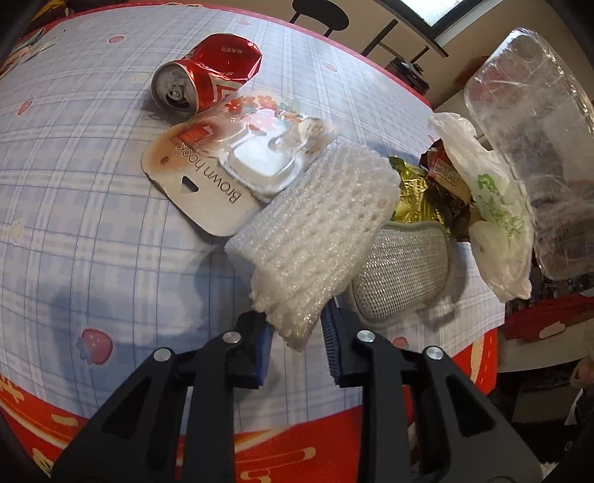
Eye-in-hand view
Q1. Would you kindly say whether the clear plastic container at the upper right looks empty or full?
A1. The clear plastic container looks empty.

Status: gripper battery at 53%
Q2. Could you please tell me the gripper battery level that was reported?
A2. 53%

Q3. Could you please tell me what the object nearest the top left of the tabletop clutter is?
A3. It is a red metal drink can.

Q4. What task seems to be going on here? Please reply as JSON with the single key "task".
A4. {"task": "picking up rubbish from a table with a gripper"}

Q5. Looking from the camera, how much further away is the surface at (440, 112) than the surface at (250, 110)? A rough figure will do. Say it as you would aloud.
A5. One hundred seventeen centimetres.

